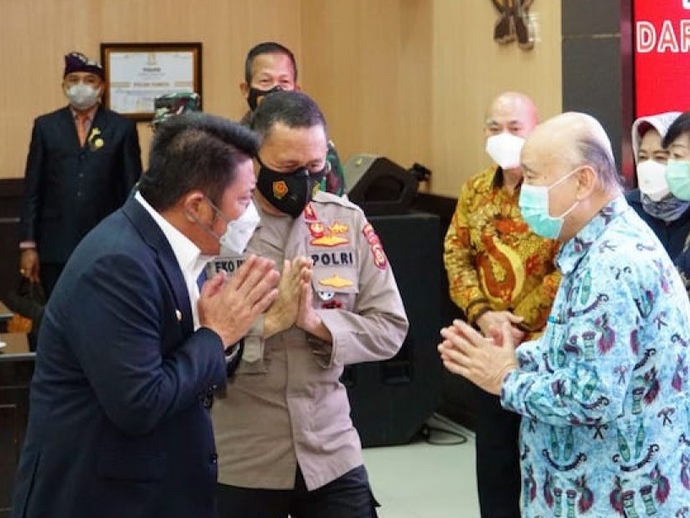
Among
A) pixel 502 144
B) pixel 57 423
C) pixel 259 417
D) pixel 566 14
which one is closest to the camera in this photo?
pixel 57 423

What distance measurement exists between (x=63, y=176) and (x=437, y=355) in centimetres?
216

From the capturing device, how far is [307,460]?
3.52 m

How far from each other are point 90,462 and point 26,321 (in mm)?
4307

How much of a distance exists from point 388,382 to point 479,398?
6.82 feet

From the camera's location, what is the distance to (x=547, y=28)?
6.46 m

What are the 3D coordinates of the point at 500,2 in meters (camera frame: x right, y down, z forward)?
(0.70, -1.15, 6.92)

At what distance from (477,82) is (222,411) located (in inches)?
157

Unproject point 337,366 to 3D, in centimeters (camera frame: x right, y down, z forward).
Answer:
(-2, 25, 363)

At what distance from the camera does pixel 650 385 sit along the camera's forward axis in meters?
2.96

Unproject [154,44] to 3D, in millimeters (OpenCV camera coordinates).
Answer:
(-1254, -1409, 10183)

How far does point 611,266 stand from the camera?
2.92 metres

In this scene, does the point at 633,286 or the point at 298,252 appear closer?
the point at 633,286

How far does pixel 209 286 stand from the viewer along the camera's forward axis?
2.99 metres

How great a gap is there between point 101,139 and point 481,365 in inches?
201

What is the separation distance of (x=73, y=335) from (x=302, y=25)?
7823 mm

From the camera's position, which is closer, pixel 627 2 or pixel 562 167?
pixel 562 167

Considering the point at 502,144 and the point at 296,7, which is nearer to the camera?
the point at 502,144

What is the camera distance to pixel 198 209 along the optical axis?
9.58 feet

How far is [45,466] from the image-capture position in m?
2.86

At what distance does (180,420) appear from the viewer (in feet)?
9.53

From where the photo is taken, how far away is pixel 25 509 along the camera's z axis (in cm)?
290

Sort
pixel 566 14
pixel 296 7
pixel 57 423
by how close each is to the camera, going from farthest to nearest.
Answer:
1. pixel 296 7
2. pixel 566 14
3. pixel 57 423
